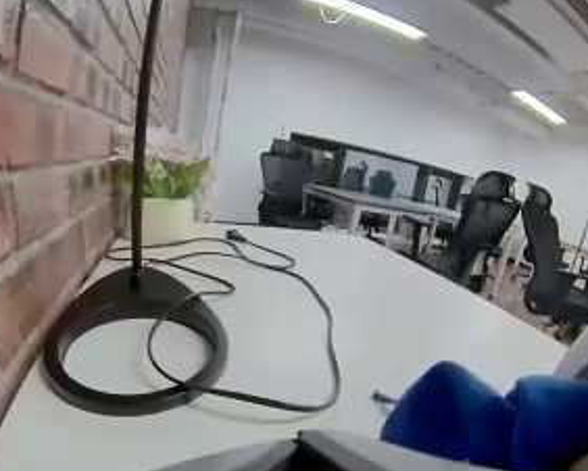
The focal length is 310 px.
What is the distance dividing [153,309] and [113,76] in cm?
36.2

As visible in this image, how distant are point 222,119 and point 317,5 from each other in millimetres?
1651

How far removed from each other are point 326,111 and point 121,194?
371.9 centimetres

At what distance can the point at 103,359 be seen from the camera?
0.204 meters

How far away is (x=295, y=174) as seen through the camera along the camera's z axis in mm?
3150

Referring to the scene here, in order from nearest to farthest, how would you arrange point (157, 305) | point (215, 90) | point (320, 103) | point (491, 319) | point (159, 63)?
1. point (157, 305)
2. point (491, 319)
3. point (159, 63)
4. point (215, 90)
5. point (320, 103)

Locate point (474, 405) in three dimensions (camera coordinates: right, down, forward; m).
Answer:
(0.071, 0.064, 0.101)

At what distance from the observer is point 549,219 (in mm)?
1844

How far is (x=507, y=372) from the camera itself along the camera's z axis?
0.883 feet

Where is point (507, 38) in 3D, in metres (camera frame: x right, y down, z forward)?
(2.159, -2.102, 2.663)

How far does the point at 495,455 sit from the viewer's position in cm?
8.6

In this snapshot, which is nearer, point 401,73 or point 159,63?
point 159,63

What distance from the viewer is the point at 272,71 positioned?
356.6 cm

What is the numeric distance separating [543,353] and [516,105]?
547.6cm

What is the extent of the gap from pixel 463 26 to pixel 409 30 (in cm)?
60.1

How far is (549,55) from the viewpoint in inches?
102.57

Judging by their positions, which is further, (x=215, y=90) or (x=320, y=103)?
(x=320, y=103)

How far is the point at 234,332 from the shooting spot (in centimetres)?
27.9

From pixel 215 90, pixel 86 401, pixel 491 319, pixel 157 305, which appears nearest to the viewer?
pixel 86 401

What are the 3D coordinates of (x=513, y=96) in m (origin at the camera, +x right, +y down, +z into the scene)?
(3.299, -2.207, 4.116)

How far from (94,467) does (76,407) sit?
5.0cm

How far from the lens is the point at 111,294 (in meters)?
0.273

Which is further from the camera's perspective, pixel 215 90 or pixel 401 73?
pixel 401 73
